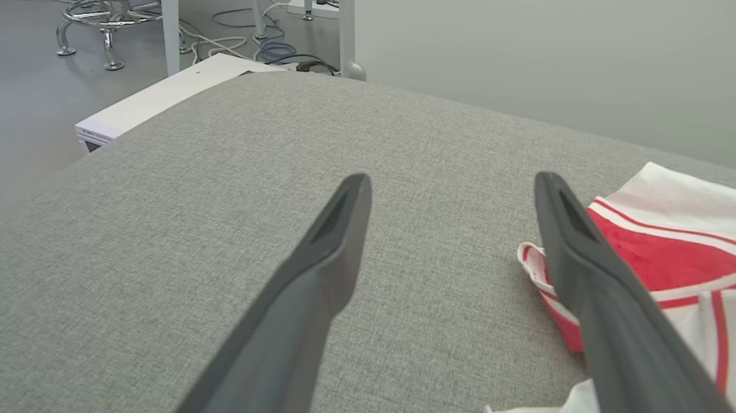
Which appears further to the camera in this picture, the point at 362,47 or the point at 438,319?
the point at 362,47

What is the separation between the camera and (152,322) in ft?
0.765

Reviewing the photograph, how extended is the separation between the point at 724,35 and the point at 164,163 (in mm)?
623

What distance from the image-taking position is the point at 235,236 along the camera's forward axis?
273mm

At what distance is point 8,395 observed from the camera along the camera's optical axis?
0.210 meters

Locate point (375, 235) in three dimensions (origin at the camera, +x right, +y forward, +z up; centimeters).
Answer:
(0.5, 26.7, -1.7)

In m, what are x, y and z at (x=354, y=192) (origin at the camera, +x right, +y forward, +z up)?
(-0.003, 0.096, 0.003)

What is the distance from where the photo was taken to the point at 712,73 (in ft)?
1.517

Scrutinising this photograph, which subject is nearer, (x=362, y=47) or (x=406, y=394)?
(x=406, y=394)

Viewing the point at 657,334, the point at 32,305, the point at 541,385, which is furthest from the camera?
the point at 32,305

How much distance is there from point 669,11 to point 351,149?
447 millimetres

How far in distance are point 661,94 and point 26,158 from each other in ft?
3.819

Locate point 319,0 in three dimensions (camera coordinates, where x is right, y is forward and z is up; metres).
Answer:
(-0.200, 1.649, 0.835)

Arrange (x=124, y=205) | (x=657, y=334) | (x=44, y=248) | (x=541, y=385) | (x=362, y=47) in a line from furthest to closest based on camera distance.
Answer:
(x=362, y=47) > (x=124, y=205) > (x=44, y=248) > (x=541, y=385) > (x=657, y=334)

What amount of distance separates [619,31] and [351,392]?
543mm

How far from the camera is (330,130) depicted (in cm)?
36.0

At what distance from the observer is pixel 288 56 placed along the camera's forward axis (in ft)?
4.245

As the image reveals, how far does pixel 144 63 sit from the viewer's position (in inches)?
48.55

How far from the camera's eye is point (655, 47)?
477 mm

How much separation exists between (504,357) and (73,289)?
0.754 ft

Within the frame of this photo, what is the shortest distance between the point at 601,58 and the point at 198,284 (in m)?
0.553

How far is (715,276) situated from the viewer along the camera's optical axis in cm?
23.3

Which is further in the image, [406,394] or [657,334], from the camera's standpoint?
[406,394]
